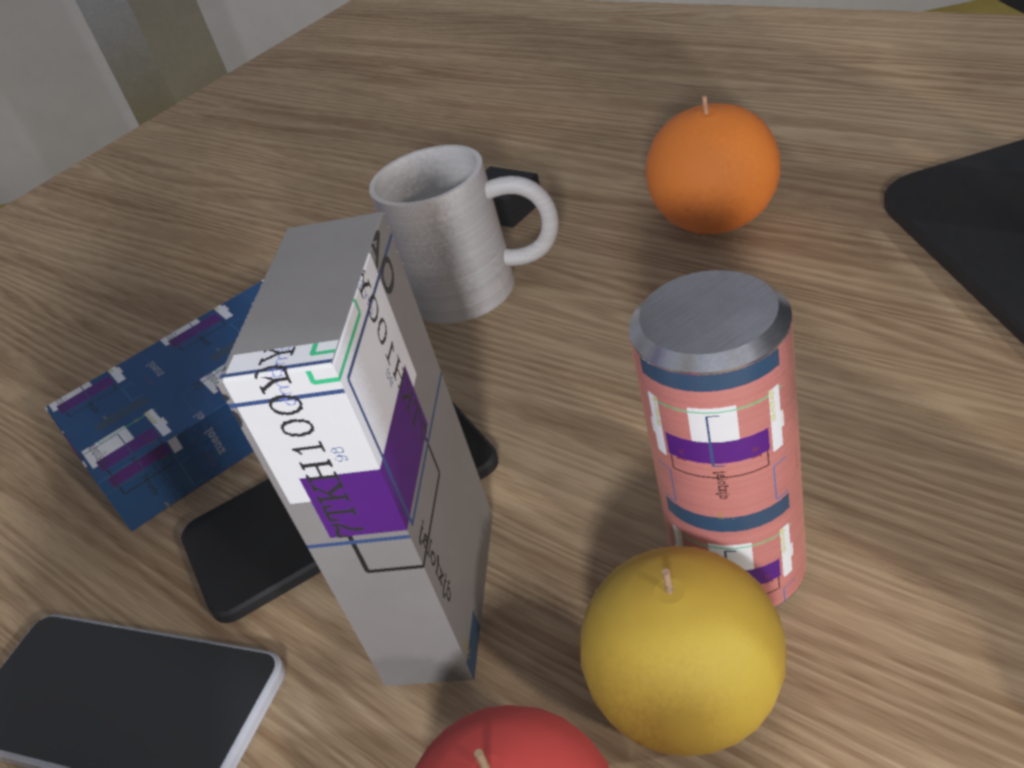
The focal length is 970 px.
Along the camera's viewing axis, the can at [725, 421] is 31 cm out.
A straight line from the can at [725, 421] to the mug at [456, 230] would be 27 cm long.
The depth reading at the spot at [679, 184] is 55 cm.
